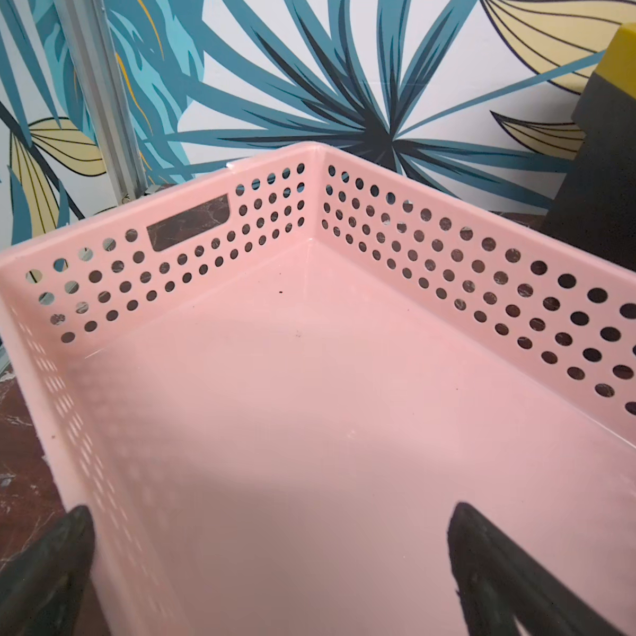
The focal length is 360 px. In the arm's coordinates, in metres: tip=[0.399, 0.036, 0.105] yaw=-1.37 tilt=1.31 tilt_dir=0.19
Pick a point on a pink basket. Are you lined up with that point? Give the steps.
Pink basket: pixel (368, 359)
Where the gripper would land if lowered straight down: (265, 603)
Gap right in the image ~ 0.071 m
Gap up in the image ~ 0.126 m
Image right, in the arm's axes = (cos(yaw), sin(yaw)) = (cos(-1.37), sin(-1.37)) = (0.199, -0.980)
Image up, in the arm's axes = (-sin(yaw), cos(yaw)) = (0.980, 0.199)
Move = gap right * image right + gap up * image up = 0.071 * (0.199, -0.980) + 0.126 * (0.980, 0.199) = (0.138, -0.045) m
Goal = tip + move = (0.399, 0.036) + (0.138, -0.045) = (0.537, -0.009) m
Length of the move = sqrt(0.138**2 + (-0.045)**2) = 0.145 m
Lined up (within 0.02 m)? 0.145 >= 0.02, so no
